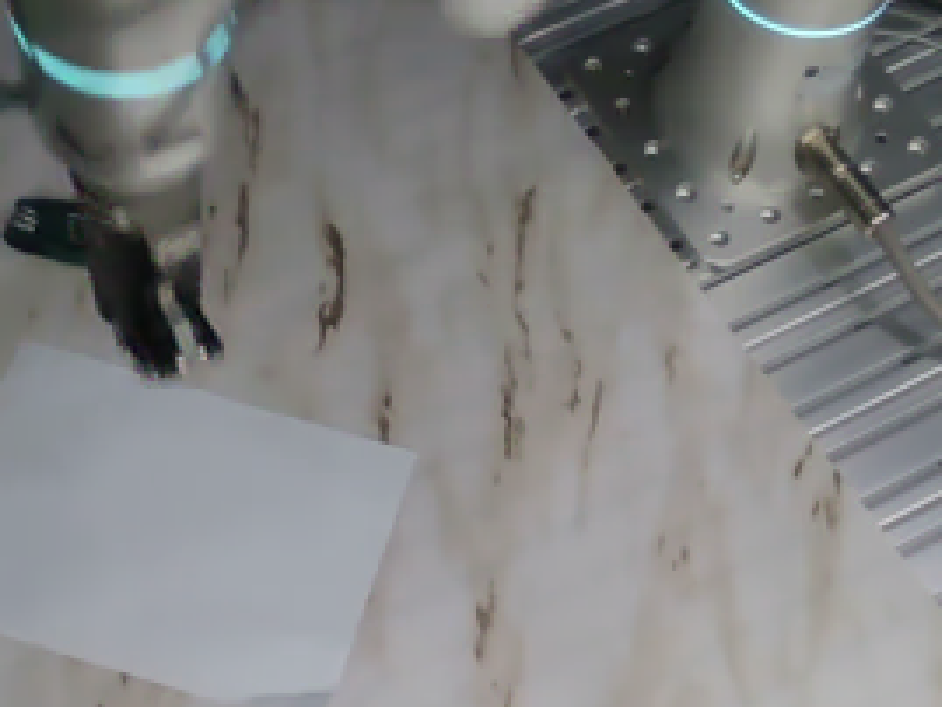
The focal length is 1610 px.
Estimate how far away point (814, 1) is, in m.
1.06
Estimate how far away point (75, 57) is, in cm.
69.9
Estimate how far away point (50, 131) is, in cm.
76.0
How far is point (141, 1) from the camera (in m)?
0.67
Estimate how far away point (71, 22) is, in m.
0.68
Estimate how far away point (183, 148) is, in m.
0.77
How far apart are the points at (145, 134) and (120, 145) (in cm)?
1.3
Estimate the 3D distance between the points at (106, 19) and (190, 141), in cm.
10.2
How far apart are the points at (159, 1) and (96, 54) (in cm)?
4.1
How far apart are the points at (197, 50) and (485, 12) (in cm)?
13.0
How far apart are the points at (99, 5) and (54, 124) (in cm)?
9.8
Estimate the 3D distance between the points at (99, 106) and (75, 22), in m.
0.06
